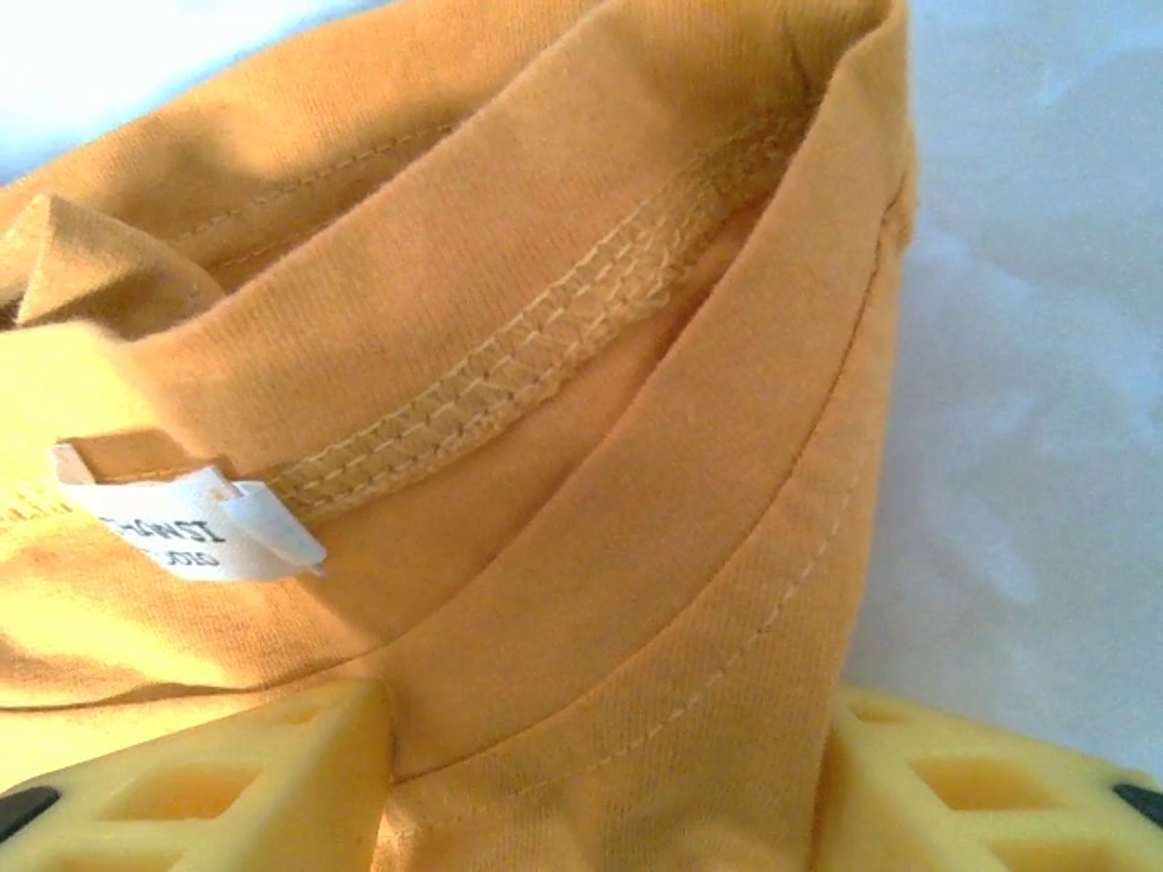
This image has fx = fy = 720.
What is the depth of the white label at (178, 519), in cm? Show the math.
Real span ≈ 2.8 cm
Edges: (78, 504), (319, 541)
Span in the image = √((319 - 78)² + (541 - 504)²) = 244 px
Depth = focal length · real span / span in the image = 720 · 2.8 / 244 = 8.3 cm
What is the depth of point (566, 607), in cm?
7.6
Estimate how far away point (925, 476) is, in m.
0.089
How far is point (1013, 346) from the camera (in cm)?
8.5
